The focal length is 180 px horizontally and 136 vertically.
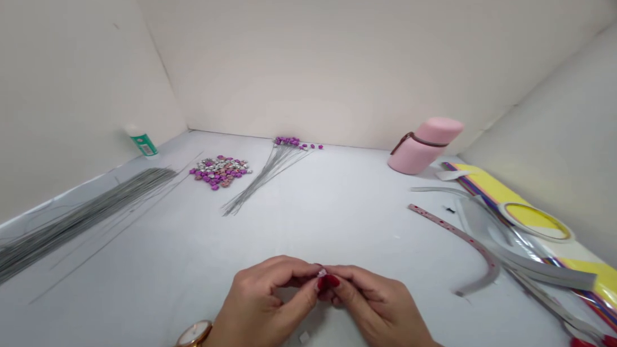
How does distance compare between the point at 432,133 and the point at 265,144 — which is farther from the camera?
the point at 265,144

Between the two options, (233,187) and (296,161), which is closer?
(233,187)

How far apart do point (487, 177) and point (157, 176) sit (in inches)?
29.07

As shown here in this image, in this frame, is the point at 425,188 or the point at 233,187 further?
the point at 425,188

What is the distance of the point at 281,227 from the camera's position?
0.955 ft

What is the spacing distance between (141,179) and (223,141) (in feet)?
0.71

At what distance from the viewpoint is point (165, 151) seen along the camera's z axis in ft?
1.25

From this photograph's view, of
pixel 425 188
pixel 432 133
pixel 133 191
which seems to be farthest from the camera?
pixel 425 188

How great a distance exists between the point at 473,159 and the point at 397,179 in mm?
297

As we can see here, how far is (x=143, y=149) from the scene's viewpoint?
32.4 centimetres

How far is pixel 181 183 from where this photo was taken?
0.31m

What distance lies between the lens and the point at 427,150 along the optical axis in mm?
409

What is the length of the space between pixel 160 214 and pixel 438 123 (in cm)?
55.5

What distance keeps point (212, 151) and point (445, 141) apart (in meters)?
0.51

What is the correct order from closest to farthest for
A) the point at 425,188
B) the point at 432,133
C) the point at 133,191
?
the point at 133,191, the point at 432,133, the point at 425,188

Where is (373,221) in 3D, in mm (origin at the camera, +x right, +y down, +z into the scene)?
(107, 108, 331)

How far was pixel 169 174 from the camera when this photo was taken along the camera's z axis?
0.32 metres

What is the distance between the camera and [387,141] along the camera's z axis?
22.94 inches

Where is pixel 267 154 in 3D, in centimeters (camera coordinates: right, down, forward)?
(-10.7, -6.4, 43.5)

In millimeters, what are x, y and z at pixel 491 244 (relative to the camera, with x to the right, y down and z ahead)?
(278, 144, 334)

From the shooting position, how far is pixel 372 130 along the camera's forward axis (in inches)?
23.64

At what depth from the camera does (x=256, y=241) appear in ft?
0.87

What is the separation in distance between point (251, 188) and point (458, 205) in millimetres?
408
